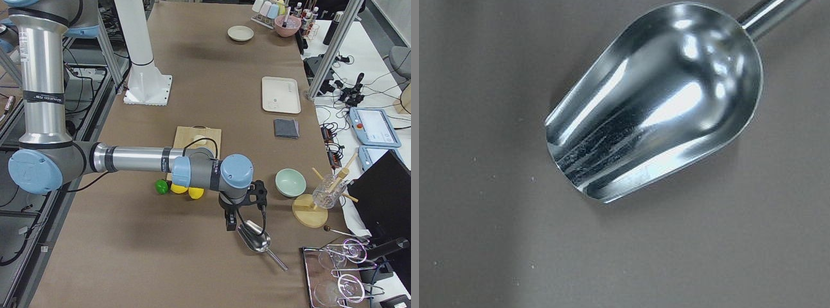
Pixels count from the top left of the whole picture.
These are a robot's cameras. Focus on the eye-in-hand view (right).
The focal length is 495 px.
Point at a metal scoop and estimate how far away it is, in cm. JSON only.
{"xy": [654, 121], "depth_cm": 32.6}
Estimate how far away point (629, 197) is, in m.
0.352
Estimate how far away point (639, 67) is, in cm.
32.4
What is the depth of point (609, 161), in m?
0.334
